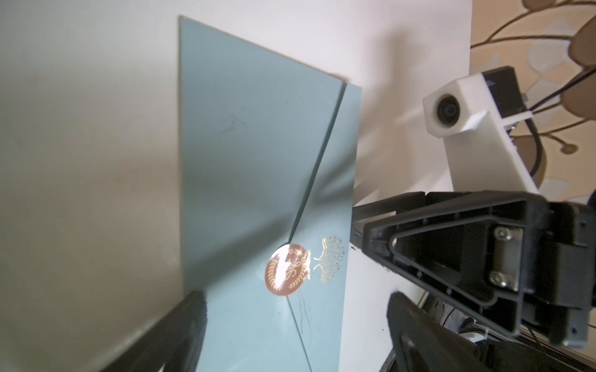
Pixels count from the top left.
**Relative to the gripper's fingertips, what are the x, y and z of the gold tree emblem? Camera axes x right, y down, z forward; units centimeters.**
(2.4, 0.0, 5.6)

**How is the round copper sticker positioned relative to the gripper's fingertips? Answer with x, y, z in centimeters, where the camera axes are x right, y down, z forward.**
(-0.6, -0.3, 3.0)

